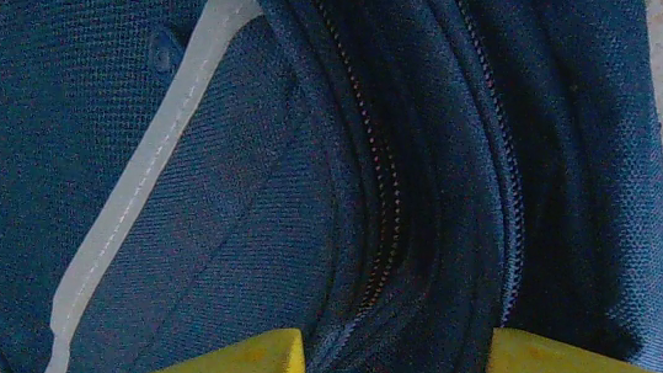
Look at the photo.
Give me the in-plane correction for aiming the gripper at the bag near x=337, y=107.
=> left 0.4 in, then up 1.8 in
